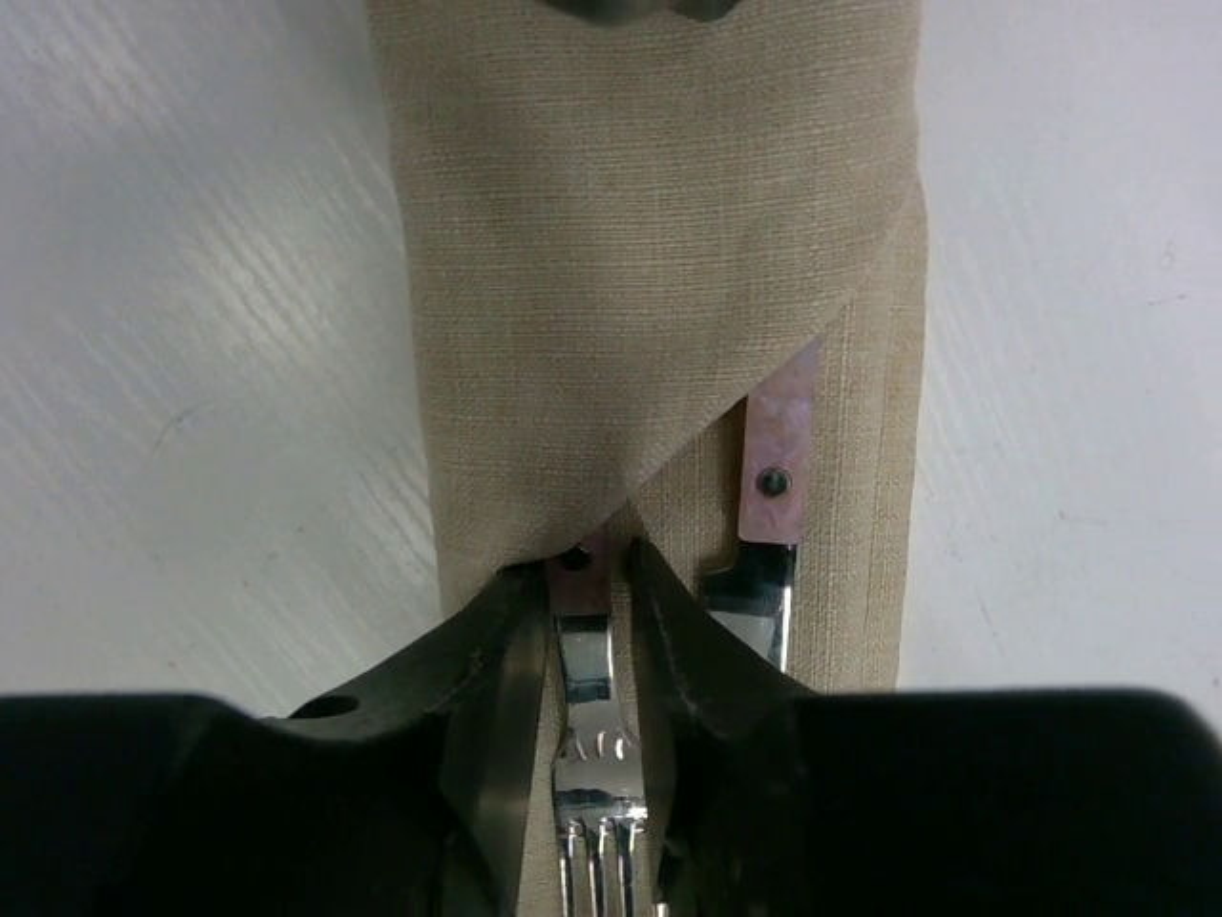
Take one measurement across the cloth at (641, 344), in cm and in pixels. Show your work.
Actual size ≈ 9.6 cm
Endpoints: (415, 344), (921, 344)
Size in the image = 921 - 415 = 506 px
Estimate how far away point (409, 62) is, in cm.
11.7
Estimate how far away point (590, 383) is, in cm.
13.1
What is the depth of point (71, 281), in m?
0.134
